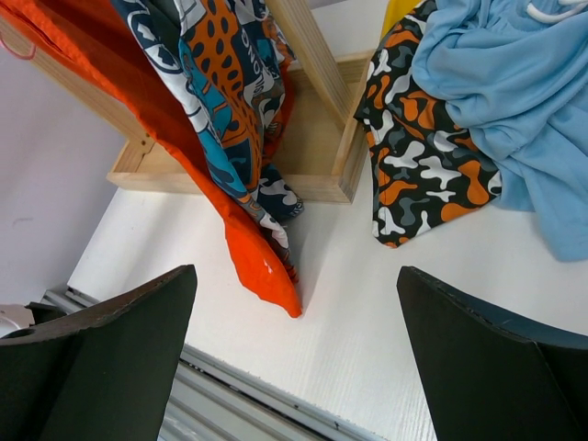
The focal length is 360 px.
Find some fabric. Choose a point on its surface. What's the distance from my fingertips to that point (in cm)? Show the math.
Where the fingertips would meet: pixel (295, 264), depth ≈ 14.9 cm
Fabric: pixel (434, 178), depth ≈ 38.1 cm
Ahead = object depth − fingertip depth = 38.1 − 14.9 = 23.2 cm
Right of the fingertips ≈ 14.5 cm
Down from the fingertips ≈ -6.4 cm
Distance = √(ahead² + right² + down²) = √(23.2² + 14.5² + (-6.4)²) = 28.1 cm
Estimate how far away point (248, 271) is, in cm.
48.7
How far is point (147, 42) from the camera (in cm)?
22.7
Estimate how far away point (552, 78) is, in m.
0.272
